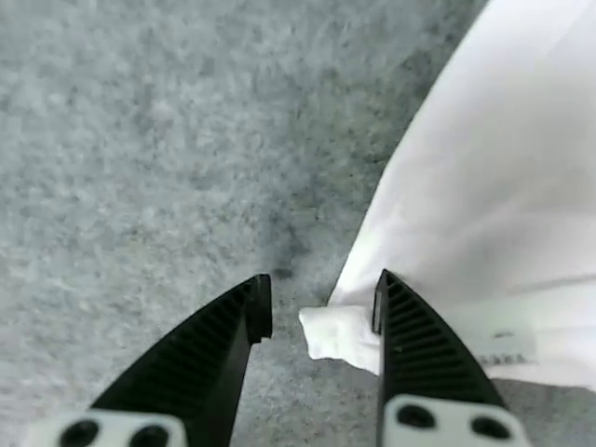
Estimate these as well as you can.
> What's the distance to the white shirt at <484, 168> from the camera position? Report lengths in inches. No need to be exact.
Depth: 4 in.
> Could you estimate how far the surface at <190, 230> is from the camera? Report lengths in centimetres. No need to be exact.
It's roughly 12 cm from the lens.
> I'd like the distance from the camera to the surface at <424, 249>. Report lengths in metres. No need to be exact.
0.12 m or so.
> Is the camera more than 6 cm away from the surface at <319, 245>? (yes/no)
yes
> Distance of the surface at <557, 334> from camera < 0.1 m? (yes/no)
no
